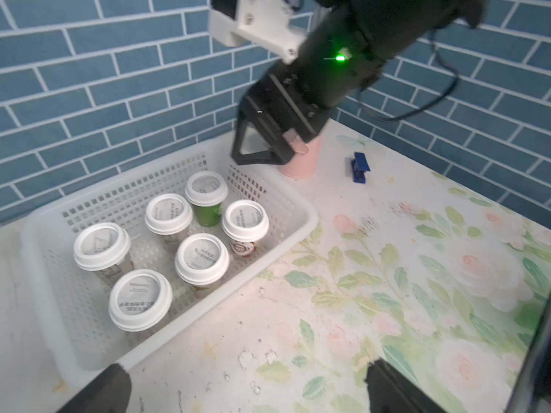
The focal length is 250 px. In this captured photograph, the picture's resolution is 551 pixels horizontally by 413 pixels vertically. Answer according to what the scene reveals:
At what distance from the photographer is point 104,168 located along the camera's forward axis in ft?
1.738

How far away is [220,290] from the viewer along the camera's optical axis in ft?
0.898

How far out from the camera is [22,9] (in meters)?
0.338

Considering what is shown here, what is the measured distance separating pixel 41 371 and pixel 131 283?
0.160m

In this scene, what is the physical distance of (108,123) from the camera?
49.4 cm

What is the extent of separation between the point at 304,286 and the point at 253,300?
8.7 cm

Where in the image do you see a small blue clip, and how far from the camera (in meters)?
[358,167], 0.606 meters

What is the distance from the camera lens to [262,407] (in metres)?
0.288

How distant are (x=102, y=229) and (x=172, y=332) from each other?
199 millimetres

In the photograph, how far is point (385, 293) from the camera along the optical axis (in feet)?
1.371

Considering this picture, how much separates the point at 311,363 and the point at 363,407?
72mm

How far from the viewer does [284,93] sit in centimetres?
21.2

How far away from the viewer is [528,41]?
0.542m

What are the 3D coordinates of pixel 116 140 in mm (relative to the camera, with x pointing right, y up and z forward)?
(-352, 135, 520)

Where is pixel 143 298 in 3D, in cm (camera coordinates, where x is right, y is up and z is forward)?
(-16.5, -10.7, 28.7)

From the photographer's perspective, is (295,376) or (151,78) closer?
(295,376)

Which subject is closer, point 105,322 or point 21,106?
point 105,322

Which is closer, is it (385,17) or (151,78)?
(385,17)
